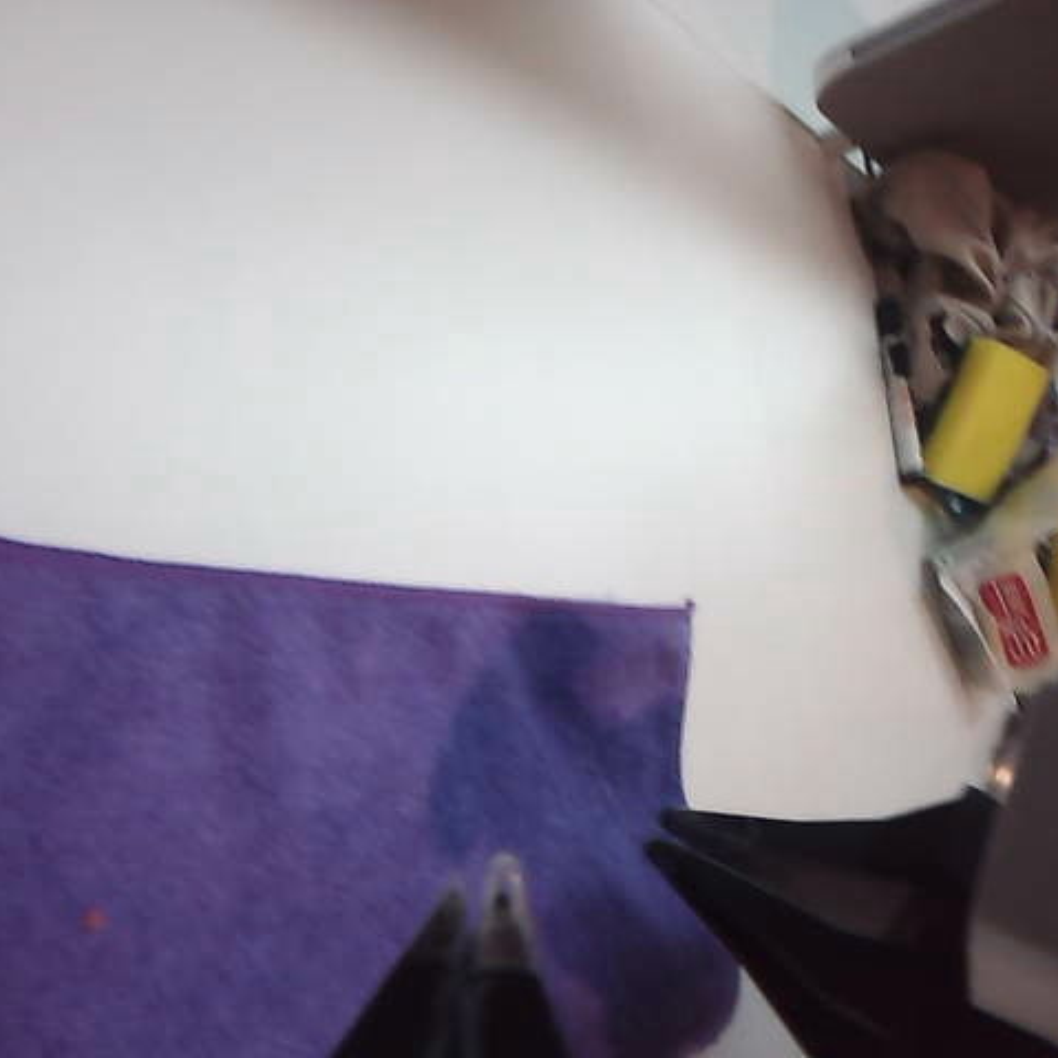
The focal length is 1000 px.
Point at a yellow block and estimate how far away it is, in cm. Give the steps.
Location: (999, 389)
Edge pixels: (953, 488), (1015, 352)
Size in pixels = √((1015 − 953)² + (488 − 352)²) = 149 px
Actual size ≈ 9.9 cm
Depth = focal length × actual size / size in pixels = 1000 × 9.9 / 149 = 66.4 cm
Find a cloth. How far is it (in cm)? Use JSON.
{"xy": [164, 802], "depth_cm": 21.2}
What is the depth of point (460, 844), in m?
0.278
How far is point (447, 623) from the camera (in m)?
0.293
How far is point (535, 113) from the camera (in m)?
0.399
